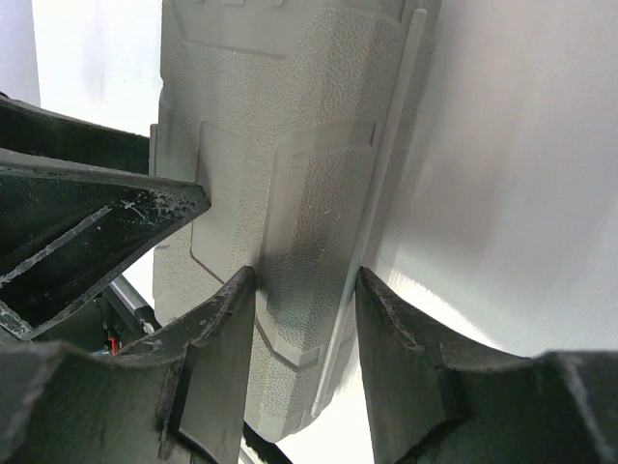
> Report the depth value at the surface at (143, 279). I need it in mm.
349
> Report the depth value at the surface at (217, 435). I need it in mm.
77
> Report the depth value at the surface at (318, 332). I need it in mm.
142
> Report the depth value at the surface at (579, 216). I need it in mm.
112
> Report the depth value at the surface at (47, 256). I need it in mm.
134
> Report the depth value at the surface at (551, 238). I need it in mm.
118
